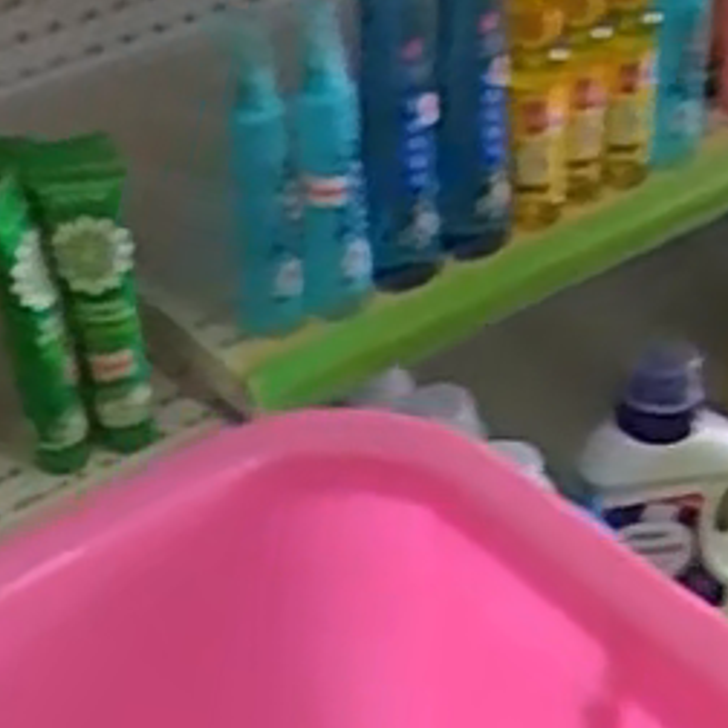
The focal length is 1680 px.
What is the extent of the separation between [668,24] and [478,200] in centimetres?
15.3

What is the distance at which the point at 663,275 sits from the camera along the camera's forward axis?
1.546 metres

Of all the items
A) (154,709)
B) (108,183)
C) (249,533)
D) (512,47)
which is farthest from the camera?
(512,47)

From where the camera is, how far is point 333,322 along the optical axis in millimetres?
903

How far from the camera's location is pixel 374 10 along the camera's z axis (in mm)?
832

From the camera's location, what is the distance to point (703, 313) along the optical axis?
4.890 feet

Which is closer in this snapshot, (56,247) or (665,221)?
(56,247)

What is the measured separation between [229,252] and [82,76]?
0.976 ft

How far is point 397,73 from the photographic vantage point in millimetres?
860

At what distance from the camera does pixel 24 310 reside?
81.9cm

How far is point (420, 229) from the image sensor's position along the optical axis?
917 mm

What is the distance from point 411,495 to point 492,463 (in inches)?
0.99

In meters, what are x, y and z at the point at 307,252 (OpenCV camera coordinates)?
(-0.029, -0.058, 0.885)

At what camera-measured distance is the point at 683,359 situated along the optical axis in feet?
3.600

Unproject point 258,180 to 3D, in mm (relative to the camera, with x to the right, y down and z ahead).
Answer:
(-53, -93, 864)

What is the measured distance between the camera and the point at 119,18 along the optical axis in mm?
1145

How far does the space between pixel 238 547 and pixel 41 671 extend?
86mm

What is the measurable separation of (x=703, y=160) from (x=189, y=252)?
0.320m

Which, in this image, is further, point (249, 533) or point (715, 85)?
point (715, 85)

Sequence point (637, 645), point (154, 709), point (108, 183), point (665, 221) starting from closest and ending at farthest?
point (637, 645)
point (154, 709)
point (108, 183)
point (665, 221)

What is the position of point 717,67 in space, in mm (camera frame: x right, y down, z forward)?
(222, -186, 1049)

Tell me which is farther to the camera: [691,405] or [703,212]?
[691,405]

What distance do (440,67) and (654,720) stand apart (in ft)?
1.646
